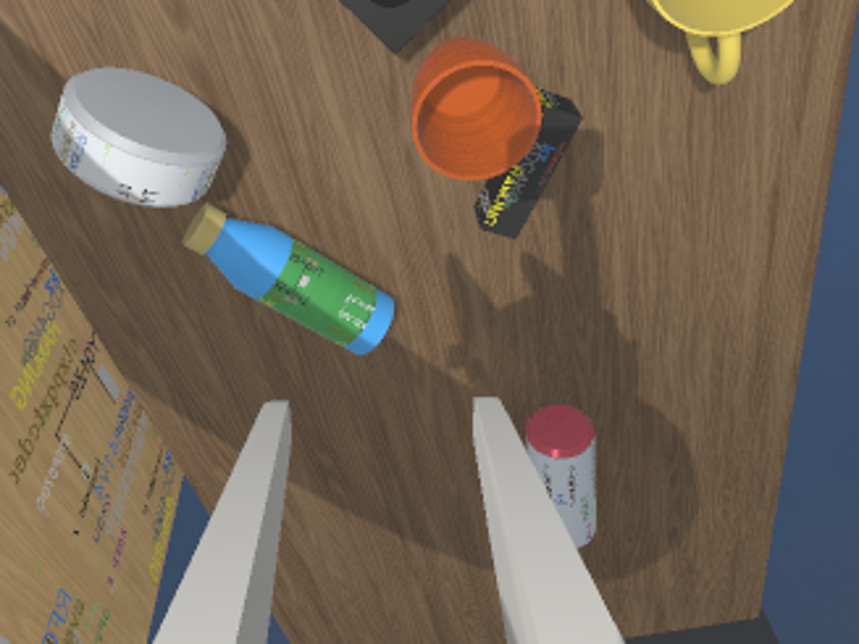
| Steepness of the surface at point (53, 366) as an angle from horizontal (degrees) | 90 |
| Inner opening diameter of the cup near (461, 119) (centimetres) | 6.2 |
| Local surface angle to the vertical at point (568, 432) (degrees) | 1 |
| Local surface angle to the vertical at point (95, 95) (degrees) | 0 |
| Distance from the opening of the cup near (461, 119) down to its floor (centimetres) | 5.9 |
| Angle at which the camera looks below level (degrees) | 49 |
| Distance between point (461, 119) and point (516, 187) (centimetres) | 5.3 |
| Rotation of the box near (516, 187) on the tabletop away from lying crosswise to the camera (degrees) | 68 |
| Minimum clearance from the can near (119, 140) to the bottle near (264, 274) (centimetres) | 2.6 |
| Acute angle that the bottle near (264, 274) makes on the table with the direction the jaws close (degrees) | 39 |
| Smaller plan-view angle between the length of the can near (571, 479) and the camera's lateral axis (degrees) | 82 |
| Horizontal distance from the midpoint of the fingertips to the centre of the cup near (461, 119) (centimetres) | 8.4 |
